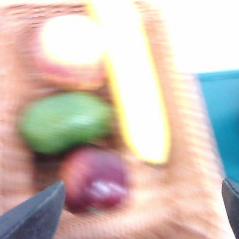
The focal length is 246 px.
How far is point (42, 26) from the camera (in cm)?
26.3
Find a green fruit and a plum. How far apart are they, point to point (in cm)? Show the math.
Green fruit: at (65, 122), depth: about 21.8 cm
Plum: at (96, 179), depth: about 20.4 cm
Difference across the image: about 5.6 cm
Depth difference = 21.8 - 20.4 = 1.4 cm
Straight-line distance = sqrt(difference across the image^2 + depth difference^2) = sqrt(5.6^2 + 1.4^2) = 5.8 cm
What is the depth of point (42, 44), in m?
0.23
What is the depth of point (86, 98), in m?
0.23
